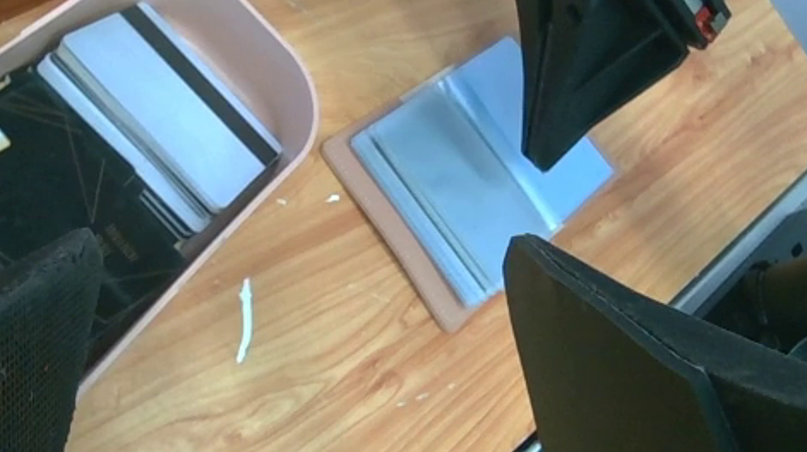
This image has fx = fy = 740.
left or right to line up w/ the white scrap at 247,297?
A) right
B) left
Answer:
B
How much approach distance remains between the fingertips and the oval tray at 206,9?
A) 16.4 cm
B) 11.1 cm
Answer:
A
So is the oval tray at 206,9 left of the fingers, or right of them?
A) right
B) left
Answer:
B
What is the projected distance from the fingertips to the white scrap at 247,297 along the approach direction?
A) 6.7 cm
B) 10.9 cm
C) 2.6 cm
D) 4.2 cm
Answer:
A
